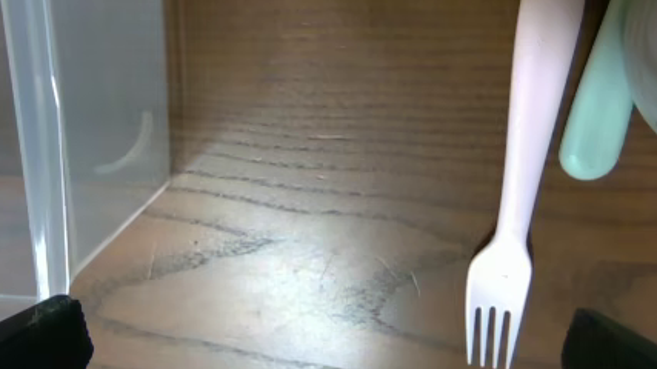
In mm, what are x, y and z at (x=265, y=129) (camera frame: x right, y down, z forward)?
(-27, -23, 209)

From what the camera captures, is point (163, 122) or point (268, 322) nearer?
point (163, 122)

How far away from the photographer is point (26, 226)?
23.6 cm

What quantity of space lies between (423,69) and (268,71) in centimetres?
6.2

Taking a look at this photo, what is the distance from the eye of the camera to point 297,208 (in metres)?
0.218

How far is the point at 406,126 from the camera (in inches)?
7.94

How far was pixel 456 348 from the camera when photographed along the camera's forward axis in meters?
0.230

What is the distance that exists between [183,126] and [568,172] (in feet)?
0.517

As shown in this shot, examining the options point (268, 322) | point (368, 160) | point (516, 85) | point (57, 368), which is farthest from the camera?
point (268, 322)

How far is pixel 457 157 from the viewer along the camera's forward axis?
7.99 inches

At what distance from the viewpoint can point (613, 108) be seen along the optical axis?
181 mm

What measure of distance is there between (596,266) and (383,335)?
3.75 inches

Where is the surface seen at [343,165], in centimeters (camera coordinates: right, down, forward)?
(0.6, -0.8, 21.0)

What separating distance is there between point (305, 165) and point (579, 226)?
11.5 cm

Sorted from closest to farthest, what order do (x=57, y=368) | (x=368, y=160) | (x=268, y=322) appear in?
(x=57, y=368) → (x=368, y=160) → (x=268, y=322)

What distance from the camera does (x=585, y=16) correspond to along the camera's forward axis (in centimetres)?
17.9

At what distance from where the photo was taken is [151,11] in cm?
19.9

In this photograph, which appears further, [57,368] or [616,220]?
[616,220]

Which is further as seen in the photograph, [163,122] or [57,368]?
[163,122]

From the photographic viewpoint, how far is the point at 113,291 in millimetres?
244

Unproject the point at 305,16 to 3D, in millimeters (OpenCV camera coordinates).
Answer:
(-9, -66, 193)

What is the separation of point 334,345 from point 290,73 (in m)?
0.127

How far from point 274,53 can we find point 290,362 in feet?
0.477
